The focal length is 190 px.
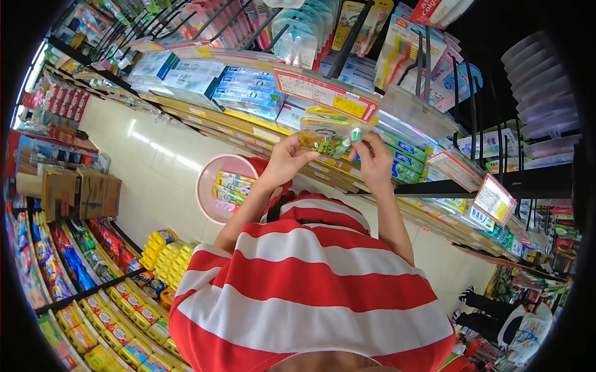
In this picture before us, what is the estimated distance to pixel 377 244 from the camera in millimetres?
293

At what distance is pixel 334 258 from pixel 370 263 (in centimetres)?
5.3

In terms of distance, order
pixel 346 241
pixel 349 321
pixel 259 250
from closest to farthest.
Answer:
1. pixel 349 321
2. pixel 259 250
3. pixel 346 241

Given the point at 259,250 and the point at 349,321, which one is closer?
the point at 349,321

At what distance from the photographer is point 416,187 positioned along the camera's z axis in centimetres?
47.8

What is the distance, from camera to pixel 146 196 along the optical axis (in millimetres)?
1594

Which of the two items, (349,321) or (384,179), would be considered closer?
(349,321)

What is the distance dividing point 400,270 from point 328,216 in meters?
0.20

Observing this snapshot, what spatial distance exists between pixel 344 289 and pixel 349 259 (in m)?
0.06

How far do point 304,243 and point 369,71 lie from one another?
49.6 cm

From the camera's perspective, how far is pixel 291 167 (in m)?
0.35

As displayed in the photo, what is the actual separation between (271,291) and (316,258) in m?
0.07

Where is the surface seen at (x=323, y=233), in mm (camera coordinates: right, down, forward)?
(44, 76, 308)

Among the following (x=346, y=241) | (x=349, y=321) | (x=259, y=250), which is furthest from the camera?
(x=346, y=241)

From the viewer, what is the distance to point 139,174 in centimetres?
149.9

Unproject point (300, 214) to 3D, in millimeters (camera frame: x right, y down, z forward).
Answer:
(8, 59, 406)

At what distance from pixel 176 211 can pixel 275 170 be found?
187.8cm

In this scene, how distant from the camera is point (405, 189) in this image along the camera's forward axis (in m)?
0.51

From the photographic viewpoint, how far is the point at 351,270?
0.23m

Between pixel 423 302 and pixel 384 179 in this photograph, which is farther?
pixel 384 179

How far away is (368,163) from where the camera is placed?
295mm

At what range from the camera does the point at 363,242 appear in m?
0.29

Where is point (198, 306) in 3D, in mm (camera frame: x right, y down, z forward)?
(-101, 122, 148)
